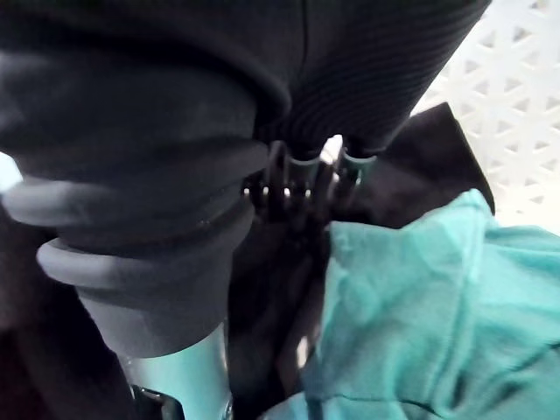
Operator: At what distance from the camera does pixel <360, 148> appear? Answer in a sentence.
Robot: That's 99 millimeters.
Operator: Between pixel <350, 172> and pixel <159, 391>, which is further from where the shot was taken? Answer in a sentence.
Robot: That's pixel <350, 172>.
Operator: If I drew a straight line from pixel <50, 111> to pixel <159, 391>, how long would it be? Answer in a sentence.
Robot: I get 75 millimeters.
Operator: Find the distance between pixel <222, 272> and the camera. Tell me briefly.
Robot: 67 millimeters.
